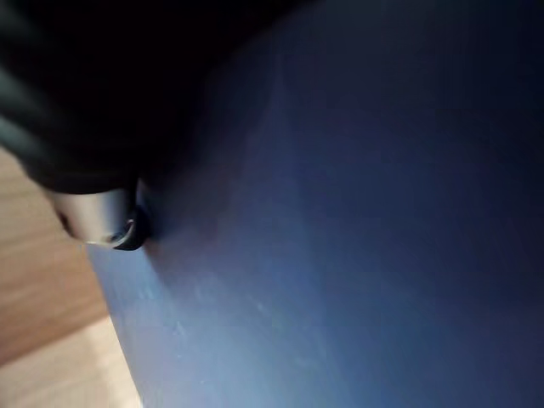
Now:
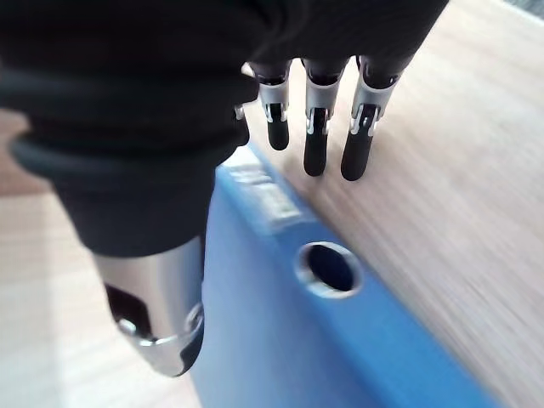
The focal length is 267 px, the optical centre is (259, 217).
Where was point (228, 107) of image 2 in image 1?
on the gripper
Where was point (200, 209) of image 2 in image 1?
on the gripper
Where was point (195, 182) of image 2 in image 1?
on the gripper
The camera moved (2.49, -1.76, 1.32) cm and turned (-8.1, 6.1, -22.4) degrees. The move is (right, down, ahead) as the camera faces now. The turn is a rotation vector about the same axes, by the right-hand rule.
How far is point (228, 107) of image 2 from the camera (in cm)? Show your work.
Match in image 1: it moves with the camera, so can't triangulate
Depth: about 6.0 cm
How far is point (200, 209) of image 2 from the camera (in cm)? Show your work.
Match in image 1: it moves with the camera, so can't triangulate
Depth: about 7.5 cm
